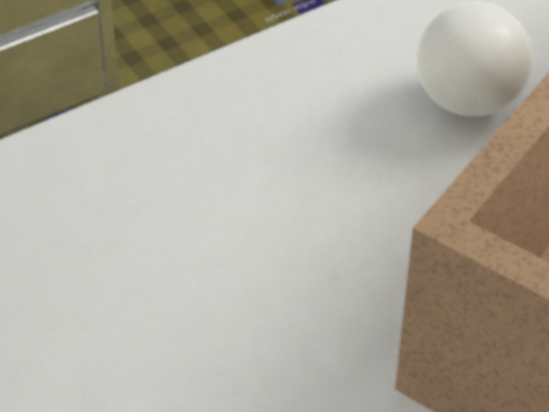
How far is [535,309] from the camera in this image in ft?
1.398

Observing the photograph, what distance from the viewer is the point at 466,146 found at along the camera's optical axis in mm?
560

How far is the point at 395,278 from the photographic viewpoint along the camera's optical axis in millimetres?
521

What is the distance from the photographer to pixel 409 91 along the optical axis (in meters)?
0.578

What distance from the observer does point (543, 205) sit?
497mm

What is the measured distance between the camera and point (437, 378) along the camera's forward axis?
0.474 metres

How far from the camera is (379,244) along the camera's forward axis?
0.530 m

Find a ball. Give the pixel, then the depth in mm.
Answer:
(474,58), 541 mm

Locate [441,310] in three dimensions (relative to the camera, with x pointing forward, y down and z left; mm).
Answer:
(452, 29, -47)

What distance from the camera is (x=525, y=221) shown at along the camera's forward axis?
0.487m
